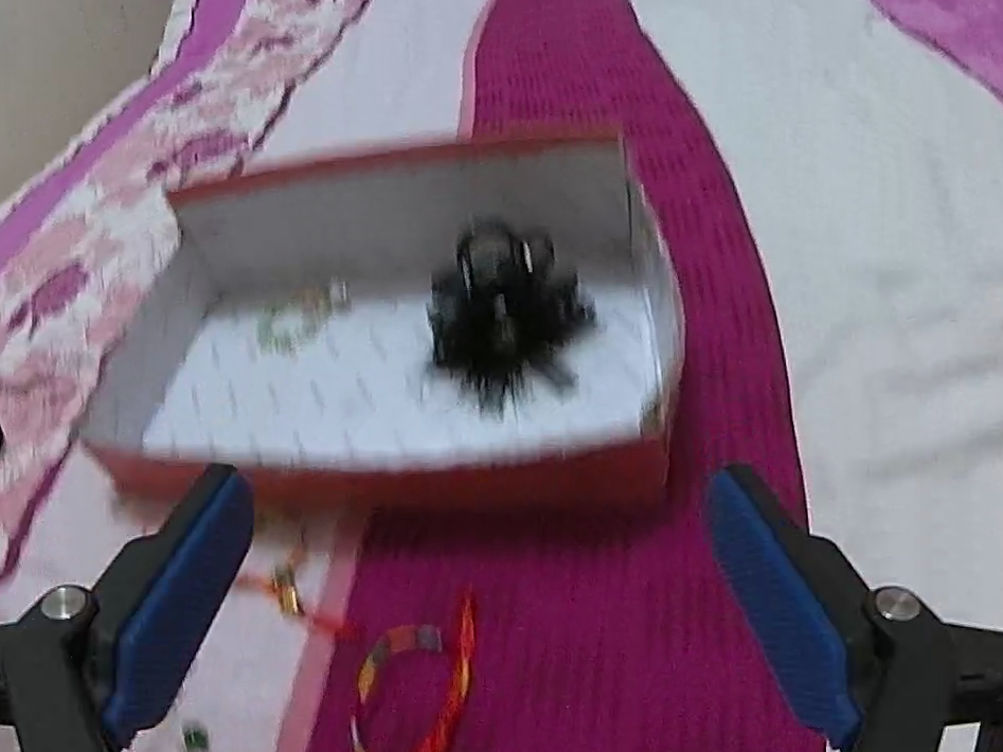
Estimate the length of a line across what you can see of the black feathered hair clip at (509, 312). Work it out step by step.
Actual span: about 8.6 cm
Endpoints: (479, 403), (536, 232)
Span in the image = sqrt((536 - 479)^2 + (403 - 232)^2) = 180 px
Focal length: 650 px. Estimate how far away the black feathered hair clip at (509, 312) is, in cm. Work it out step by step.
Depth = focal length * actual span / span in the image = 650 * 8.6 / 180 = 31.1 cm
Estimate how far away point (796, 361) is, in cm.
26.8
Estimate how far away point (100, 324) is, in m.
0.410
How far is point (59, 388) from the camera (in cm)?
37.6
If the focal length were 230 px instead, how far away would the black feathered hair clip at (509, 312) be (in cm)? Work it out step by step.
Depth = focal length * actual span / span in the image = 230 * 8.6 / 180 = 11.0 cm
